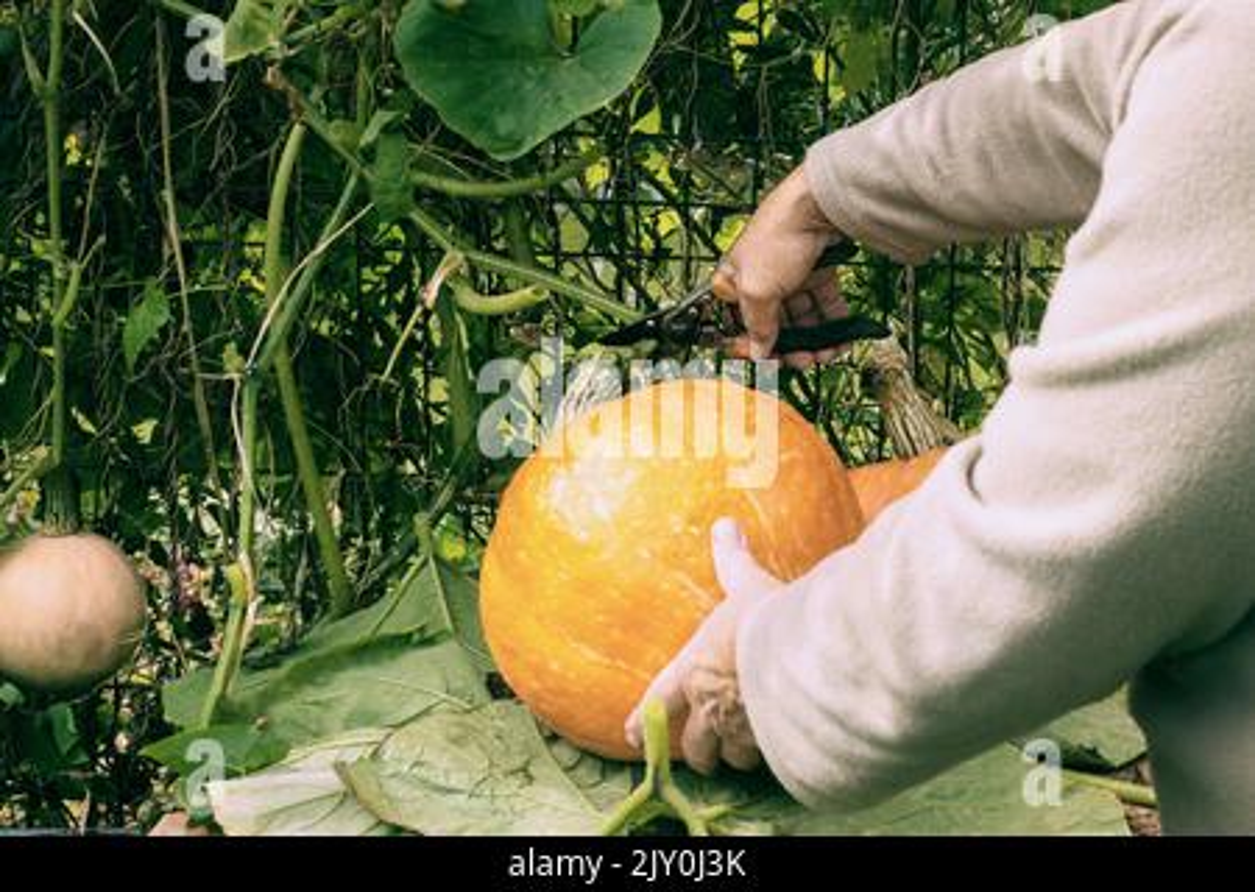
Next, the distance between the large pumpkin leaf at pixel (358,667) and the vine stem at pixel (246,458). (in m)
0.177 meters
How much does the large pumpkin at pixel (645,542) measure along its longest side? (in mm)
276 millimeters
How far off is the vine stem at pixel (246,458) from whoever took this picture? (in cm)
229.1 centimeters
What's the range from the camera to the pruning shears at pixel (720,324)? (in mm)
2351 millimeters
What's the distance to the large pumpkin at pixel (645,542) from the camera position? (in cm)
214.6 centimeters
